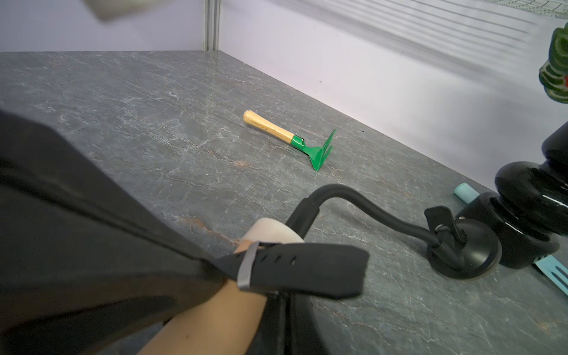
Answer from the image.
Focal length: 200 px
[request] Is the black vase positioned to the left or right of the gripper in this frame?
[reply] Right.
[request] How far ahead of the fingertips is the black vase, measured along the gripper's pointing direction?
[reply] 15 cm.
